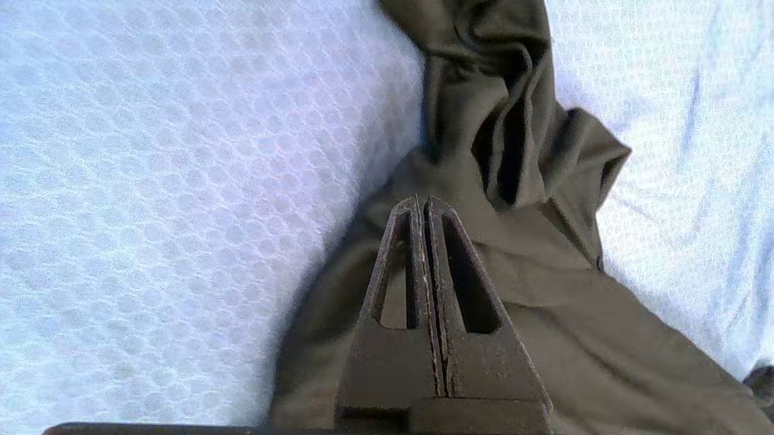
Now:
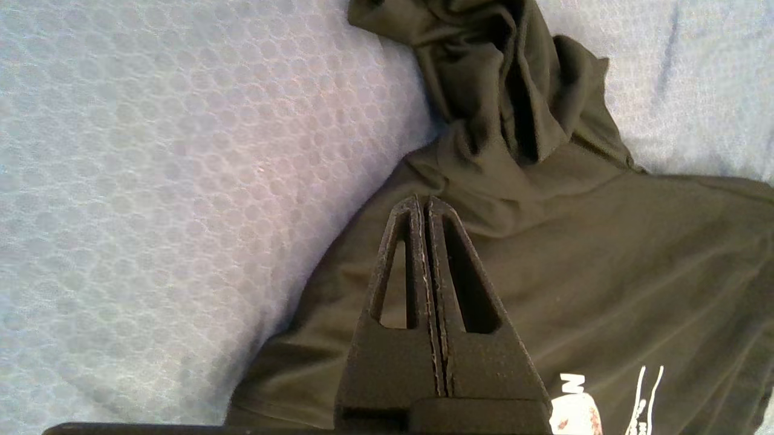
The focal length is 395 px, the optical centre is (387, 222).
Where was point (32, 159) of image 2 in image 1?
[105, 225]
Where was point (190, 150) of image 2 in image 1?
[252, 213]
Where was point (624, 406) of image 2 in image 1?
out of view
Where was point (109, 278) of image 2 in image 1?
[166, 341]
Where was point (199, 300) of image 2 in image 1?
[251, 362]
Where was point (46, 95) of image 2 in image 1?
[124, 163]
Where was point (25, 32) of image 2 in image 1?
[112, 106]
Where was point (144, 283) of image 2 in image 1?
[200, 346]
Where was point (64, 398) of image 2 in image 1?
out of view
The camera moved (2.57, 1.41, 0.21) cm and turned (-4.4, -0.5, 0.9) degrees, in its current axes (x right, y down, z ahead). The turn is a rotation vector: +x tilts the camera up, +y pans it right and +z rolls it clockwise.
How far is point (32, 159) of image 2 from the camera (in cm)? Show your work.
Same point in image 1: (105, 225)
Lens distortion: small
Without the rotation = (105, 225) rotated by (4.4, 0.5, -0.9) degrees = (109, 199)
Disparity in x = 109 - 32 = 77 px
Pixels from centre = 109 - 387 = -278 px
Depth = (focal length · move right - pixels from centre · move ahead) / disparity = (395 · 2.57 - (-278) · 0.21) / 77 = (1015.15 - (-58.38)) / 77 = 1073.53 / 77 = 13.9 cm
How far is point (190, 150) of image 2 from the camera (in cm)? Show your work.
Same point in image 1: (252, 213)
Lens distortion: small
Without the rotation = (252, 213) rotated by (4.4, 0.5, -0.9) degrees = (255, 185)
Disparity in x = 255 - 190 = 65 px
Pixels from centre = 255 - 387 = -132 px
Depth = (focal length · move right - pixels from centre · move ahead) / disparity = (395 · 2.57 - (-132) · 0.21) / 65 = (1015.15 - (-27.72)) / 65 = 1042.87 / 65 = 16.0 cm
